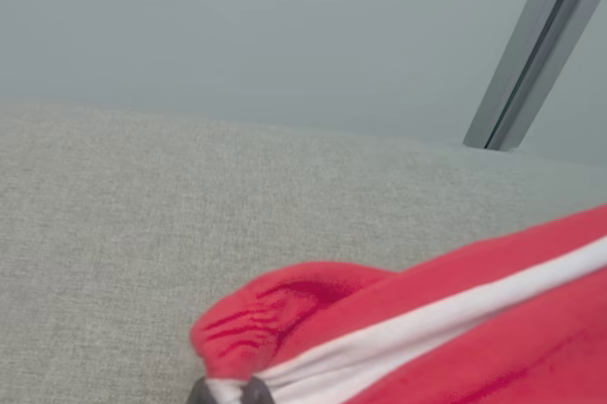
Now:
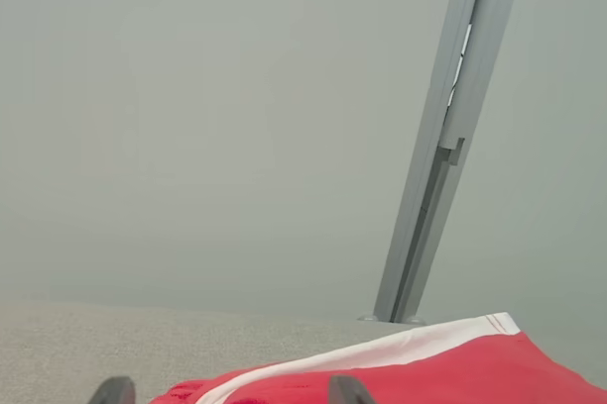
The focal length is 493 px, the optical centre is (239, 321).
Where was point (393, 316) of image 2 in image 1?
[489, 141]
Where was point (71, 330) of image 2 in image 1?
[38, 147]
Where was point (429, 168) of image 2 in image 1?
out of view
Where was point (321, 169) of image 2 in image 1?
out of view
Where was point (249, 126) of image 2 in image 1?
out of view
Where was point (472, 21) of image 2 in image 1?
out of view
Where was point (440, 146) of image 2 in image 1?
out of view
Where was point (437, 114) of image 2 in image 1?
out of view
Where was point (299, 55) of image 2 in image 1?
out of view
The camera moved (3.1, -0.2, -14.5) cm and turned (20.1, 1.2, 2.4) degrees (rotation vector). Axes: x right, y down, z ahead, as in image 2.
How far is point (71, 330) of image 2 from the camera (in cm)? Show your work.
Same point in image 1: (38, 147)
Lens distortion: small
Corrected for the turn = (38, 147) rotated by (-20.1, -1.2, -2.4) degrees = (34, 334)
Parallax in x = 34 − 71 = -37 px
Pixels from centre = 34 − 239 = -205 px
Depth = (focal length × move right − pixels from centre × move ahead) / parallax = (493 × 3.1 − (-205) × (-14.5)) / (-37) = (1528.3 − 2972.5) / (-37) = -1444.2 / (-37) = 39.0 cm
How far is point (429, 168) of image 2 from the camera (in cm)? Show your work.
Same point in image 1: out of view, so can't triangulate
Estimated depth ≈ 64.6 cm
